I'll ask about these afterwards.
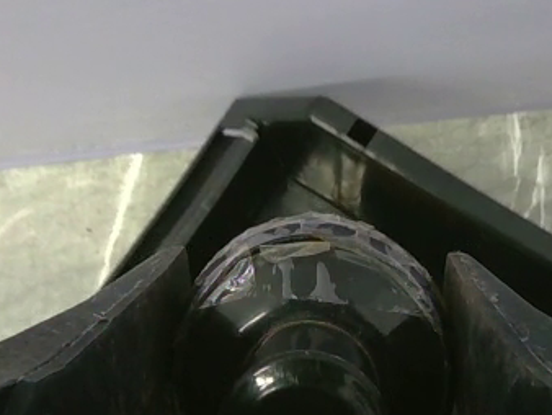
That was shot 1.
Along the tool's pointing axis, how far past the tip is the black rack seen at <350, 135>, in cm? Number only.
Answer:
5.1
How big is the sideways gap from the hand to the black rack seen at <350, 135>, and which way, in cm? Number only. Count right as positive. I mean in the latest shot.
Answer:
0.9
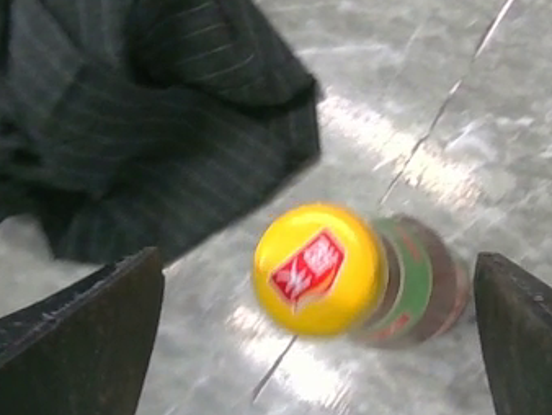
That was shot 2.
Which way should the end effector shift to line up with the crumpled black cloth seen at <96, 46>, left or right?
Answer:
left
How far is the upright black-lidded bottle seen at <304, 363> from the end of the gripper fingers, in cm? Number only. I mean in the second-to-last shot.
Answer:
5.1
